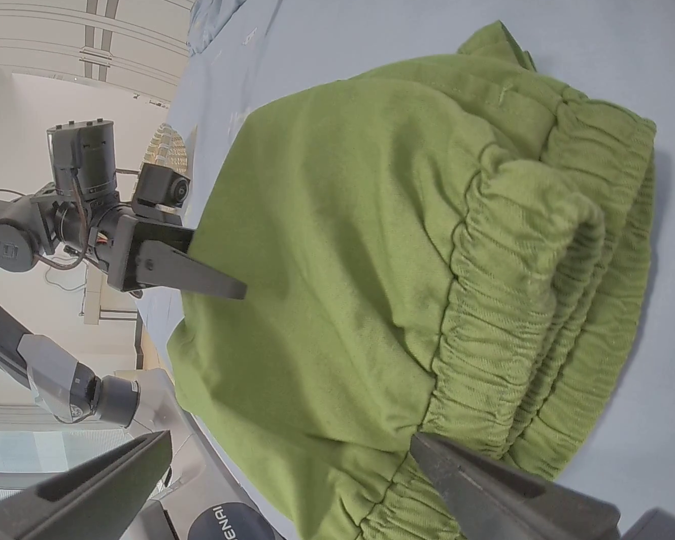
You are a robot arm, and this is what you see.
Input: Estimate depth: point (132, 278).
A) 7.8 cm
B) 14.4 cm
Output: B)
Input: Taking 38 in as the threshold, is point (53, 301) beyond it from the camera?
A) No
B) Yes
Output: B)
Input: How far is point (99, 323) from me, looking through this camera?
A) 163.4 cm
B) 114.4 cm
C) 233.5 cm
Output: C)
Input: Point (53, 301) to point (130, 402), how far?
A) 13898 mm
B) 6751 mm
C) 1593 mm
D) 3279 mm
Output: D)
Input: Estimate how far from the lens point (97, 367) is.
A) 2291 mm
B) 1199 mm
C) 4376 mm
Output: A)
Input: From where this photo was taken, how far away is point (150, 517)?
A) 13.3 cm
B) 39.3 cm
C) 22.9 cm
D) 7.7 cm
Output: A)
